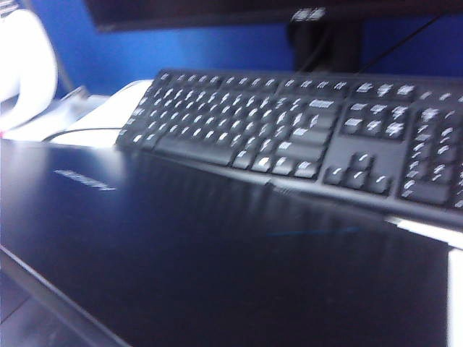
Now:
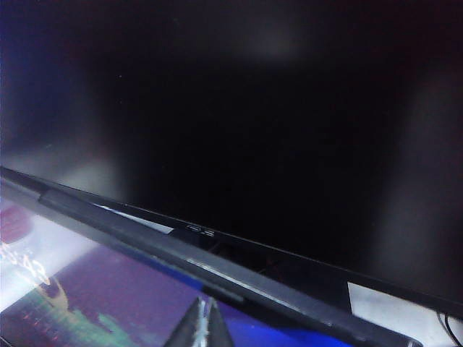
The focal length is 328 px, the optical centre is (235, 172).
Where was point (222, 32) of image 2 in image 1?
out of view
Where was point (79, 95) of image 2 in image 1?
out of view
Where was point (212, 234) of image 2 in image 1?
[318, 15]
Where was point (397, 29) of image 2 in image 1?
out of view
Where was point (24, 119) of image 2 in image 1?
out of view
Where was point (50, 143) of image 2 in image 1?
out of view
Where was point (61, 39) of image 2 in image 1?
out of view
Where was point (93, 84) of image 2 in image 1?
out of view
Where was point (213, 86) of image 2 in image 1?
out of view
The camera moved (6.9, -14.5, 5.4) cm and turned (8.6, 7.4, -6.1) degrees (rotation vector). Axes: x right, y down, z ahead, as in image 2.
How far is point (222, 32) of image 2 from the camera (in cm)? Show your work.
Same point in image 1: out of view, so can't triangulate
Depth ≈ 18.4 cm
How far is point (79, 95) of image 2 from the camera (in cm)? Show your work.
Same point in image 1: out of view, so can't triangulate
Depth ≈ 26.3 cm
